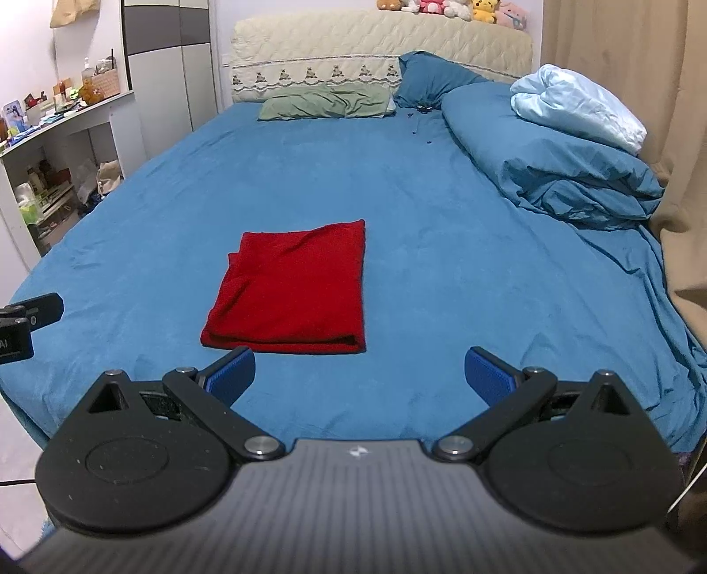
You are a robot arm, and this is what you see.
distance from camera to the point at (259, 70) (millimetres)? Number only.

1634

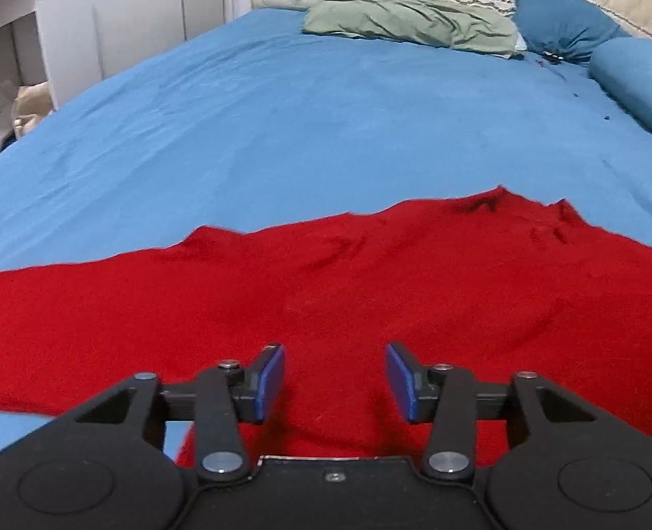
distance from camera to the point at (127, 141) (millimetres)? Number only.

421

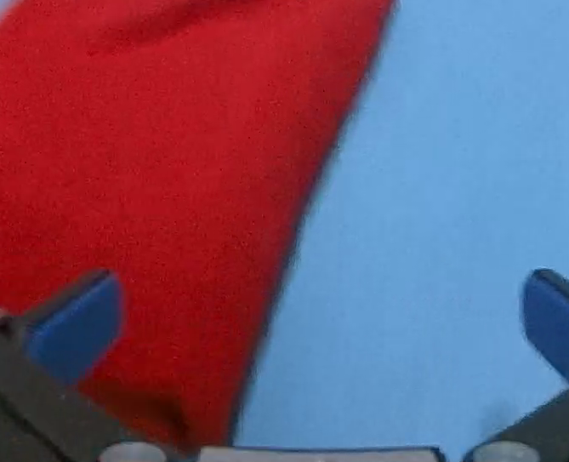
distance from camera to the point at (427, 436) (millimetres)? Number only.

215

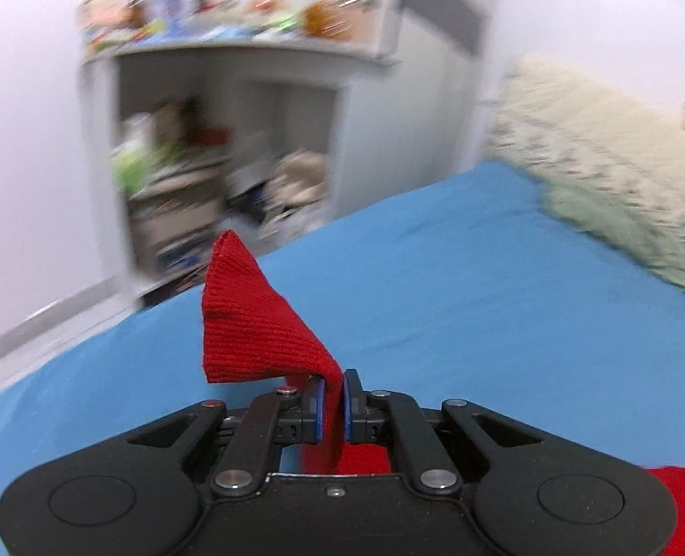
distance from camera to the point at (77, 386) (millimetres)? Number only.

222

